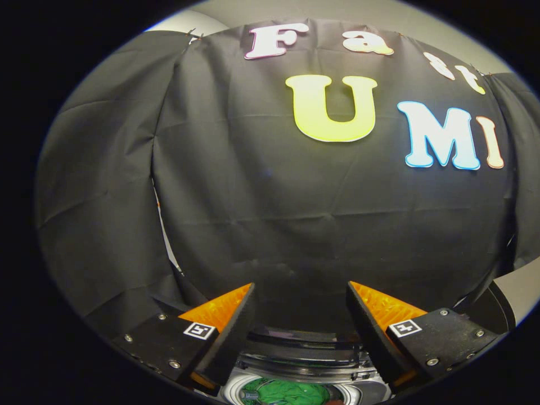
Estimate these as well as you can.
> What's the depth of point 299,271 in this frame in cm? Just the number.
61.7
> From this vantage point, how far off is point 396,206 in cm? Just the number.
52.5
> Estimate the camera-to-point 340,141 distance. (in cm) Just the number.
54.9
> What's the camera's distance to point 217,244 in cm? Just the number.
60.8
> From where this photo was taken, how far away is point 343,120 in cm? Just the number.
53.4
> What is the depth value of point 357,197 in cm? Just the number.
55.7
